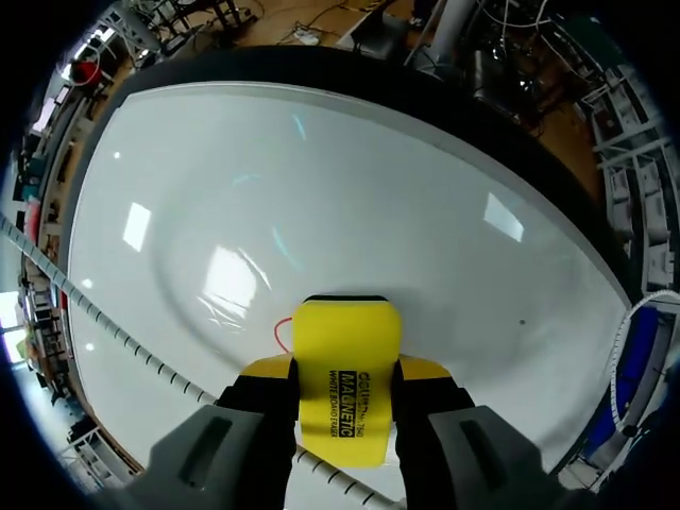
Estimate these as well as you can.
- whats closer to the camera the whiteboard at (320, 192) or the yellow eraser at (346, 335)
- the yellow eraser
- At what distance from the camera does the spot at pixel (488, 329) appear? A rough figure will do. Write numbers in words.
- one hundred twenty millimetres
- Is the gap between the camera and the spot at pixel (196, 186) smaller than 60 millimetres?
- no
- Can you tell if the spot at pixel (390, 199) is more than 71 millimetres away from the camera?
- yes
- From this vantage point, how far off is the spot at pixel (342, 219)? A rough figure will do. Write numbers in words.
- one hundred twenty-two millimetres
